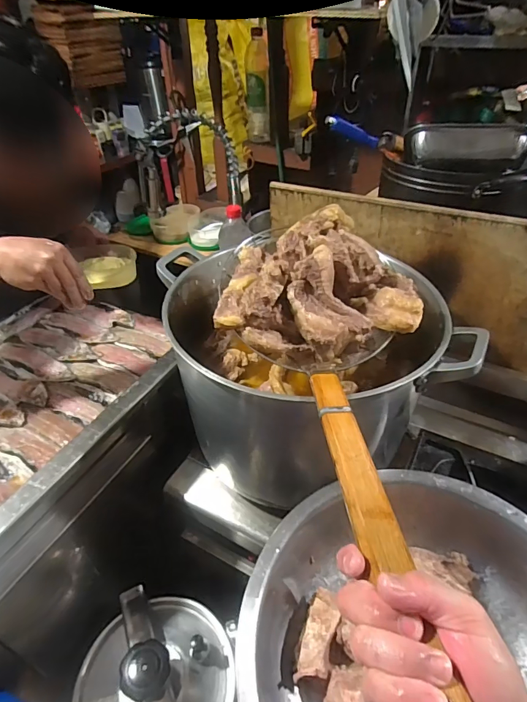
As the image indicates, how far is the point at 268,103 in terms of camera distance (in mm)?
1209

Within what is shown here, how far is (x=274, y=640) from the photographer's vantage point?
567 millimetres

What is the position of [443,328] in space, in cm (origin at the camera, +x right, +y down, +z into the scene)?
(27.0, -3.5, 63.1)

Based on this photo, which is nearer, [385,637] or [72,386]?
[385,637]

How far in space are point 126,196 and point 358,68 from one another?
64.76 inches

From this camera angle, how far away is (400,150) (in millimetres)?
808

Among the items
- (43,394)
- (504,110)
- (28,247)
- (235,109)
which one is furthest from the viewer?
(235,109)

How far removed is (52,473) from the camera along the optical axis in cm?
61.2

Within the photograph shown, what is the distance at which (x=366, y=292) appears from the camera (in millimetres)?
614

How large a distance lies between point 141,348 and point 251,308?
51.4 cm

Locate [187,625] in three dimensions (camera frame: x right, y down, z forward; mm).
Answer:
(-135, 491, 751)

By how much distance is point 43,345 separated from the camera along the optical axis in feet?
3.281

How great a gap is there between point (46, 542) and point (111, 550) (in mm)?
183

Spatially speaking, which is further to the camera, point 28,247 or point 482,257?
point 482,257

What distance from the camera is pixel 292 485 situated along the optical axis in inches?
28.50

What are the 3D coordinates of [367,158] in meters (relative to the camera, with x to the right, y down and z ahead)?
(0.274, -0.508, 1.106)

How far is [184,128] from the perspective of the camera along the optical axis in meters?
1.381

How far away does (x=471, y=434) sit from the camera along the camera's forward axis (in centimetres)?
88.6

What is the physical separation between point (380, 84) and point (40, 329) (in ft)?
3.324

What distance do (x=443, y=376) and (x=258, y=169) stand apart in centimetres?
101.2

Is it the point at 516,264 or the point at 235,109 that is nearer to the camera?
the point at 516,264

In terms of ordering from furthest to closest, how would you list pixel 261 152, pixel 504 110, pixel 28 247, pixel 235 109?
pixel 235 109 > pixel 261 152 > pixel 504 110 > pixel 28 247

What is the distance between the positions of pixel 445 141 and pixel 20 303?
1.105 metres
